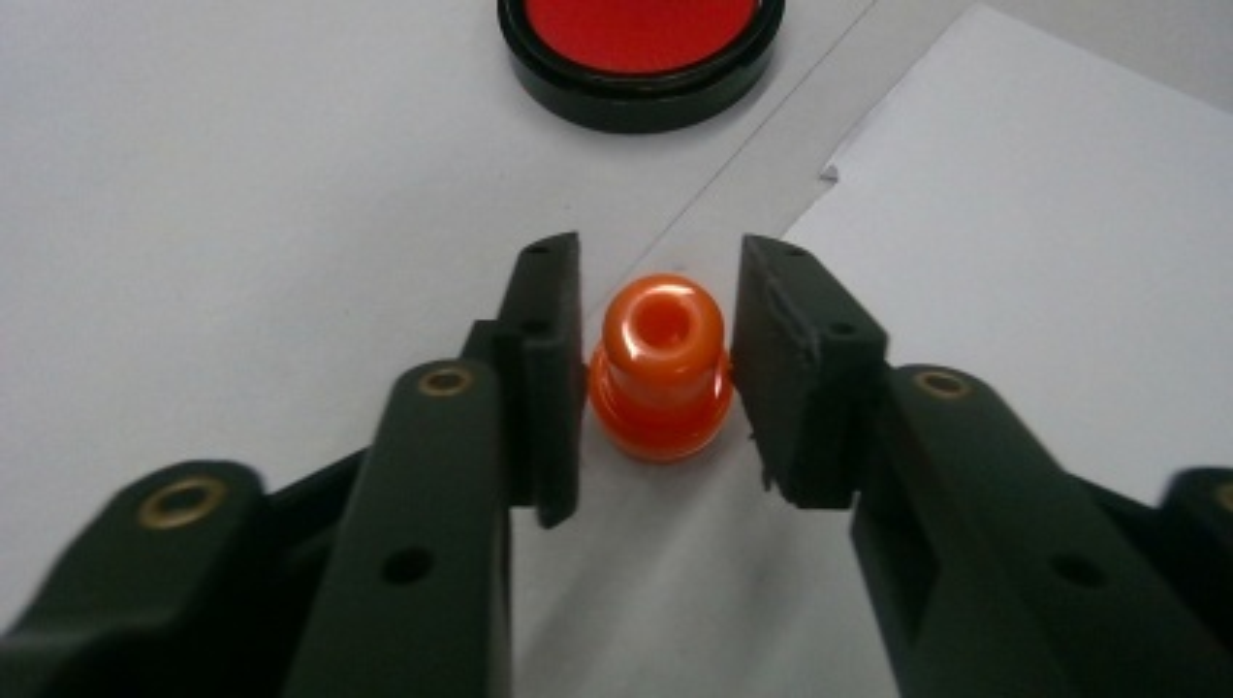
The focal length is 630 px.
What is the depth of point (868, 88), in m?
0.15
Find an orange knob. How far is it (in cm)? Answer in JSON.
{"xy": [661, 385], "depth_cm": 9.8}
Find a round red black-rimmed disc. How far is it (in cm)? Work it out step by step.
Position in the image: (635, 65)
Edge pixels: (516, 66), (766, 66)
Apparent size = 766 - 516 = 250 px
Real size ≈ 5.7 cm
Depth = focal length * real size / apparent size = 630 * 5.7 / 250 = 14.4 cm
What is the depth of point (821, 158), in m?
0.14
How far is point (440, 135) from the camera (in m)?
0.15
